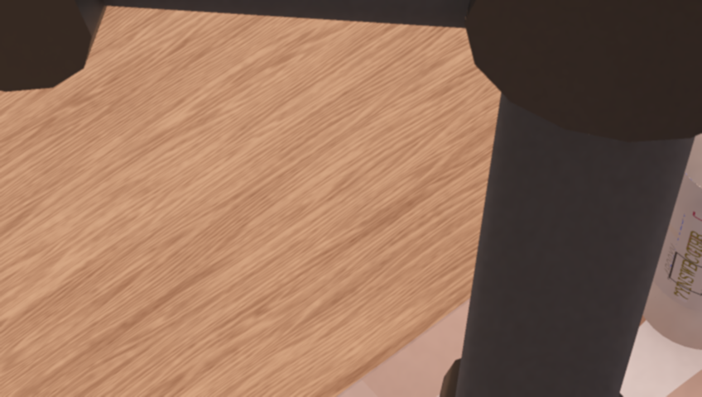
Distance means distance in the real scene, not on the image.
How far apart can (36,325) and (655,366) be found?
87.1cm

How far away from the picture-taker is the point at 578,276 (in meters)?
0.781

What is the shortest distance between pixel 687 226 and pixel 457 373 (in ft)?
0.481

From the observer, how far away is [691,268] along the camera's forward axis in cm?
110.2

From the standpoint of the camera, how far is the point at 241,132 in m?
2.020

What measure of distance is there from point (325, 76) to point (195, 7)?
4.415 feet

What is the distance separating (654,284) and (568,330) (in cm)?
33.7

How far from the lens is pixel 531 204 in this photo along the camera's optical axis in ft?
2.474

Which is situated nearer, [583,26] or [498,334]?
[583,26]

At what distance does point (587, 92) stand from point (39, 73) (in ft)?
0.659

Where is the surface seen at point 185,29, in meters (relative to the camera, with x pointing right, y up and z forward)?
(-0.163, 0.166, 2.084)

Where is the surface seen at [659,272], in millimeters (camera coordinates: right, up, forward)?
(164, -39, 1130)

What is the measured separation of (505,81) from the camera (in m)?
0.664

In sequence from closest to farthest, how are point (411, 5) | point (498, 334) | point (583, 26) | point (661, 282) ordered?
point (583, 26), point (411, 5), point (498, 334), point (661, 282)

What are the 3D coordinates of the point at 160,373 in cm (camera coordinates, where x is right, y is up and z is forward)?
(-16.9, -15.5, 188.2)

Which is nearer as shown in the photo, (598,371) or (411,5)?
(411,5)

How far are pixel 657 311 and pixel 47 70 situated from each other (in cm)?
50.8

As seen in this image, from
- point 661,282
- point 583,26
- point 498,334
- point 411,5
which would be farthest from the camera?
point 661,282

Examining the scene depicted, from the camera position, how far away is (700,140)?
1.018 m

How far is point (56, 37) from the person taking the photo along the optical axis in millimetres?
722

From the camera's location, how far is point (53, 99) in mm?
2038

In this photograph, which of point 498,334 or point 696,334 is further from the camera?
point 696,334

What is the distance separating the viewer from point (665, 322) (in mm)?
1158
